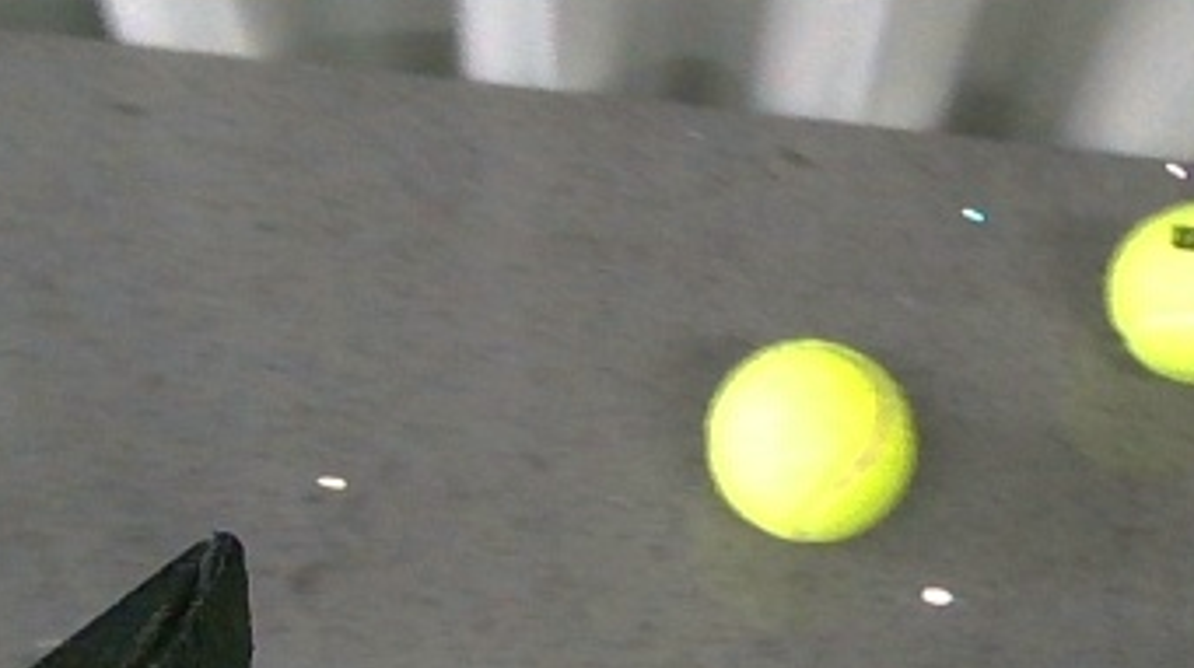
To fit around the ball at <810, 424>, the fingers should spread 2.6 inches.
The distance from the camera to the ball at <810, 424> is 16.9 inches.
